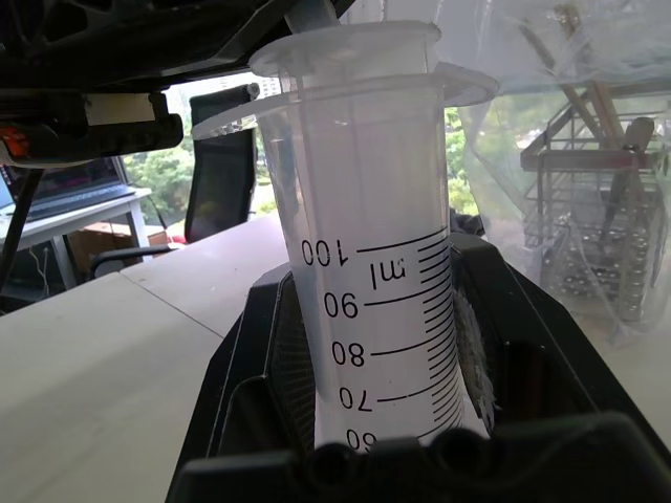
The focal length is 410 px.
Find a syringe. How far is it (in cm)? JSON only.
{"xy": [367, 262], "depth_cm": 7.5}
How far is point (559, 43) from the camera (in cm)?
25.9
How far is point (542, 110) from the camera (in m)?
0.254
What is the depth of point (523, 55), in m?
0.270
